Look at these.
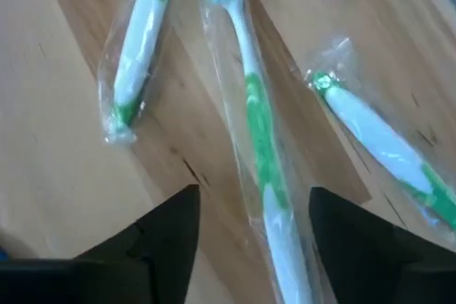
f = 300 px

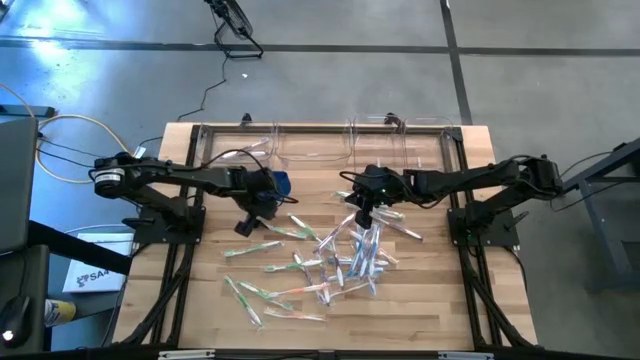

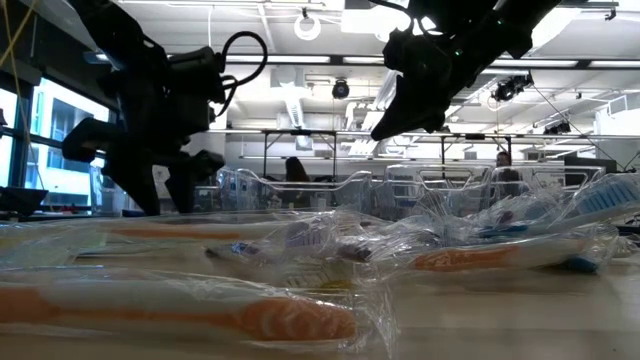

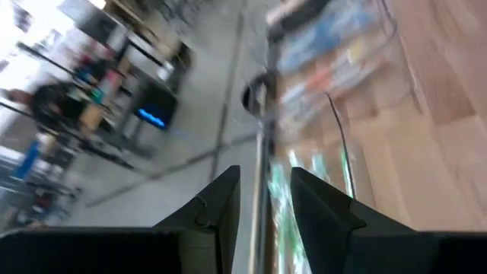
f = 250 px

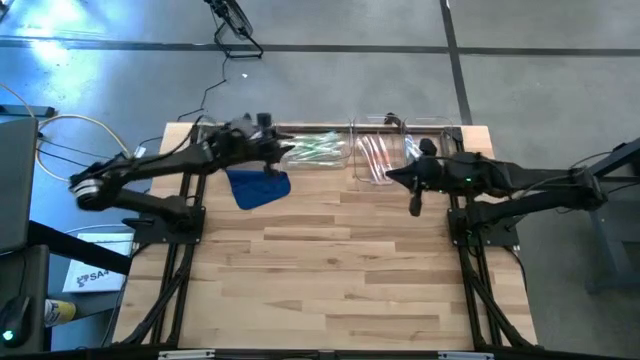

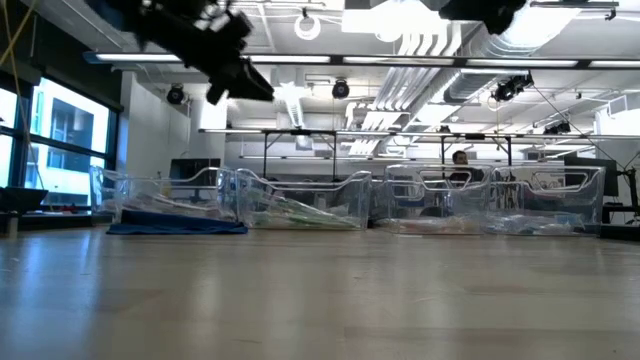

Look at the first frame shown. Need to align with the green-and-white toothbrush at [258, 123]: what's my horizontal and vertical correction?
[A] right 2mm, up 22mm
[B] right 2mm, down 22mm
A
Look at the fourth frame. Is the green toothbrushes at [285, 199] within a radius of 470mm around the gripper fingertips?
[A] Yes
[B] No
A
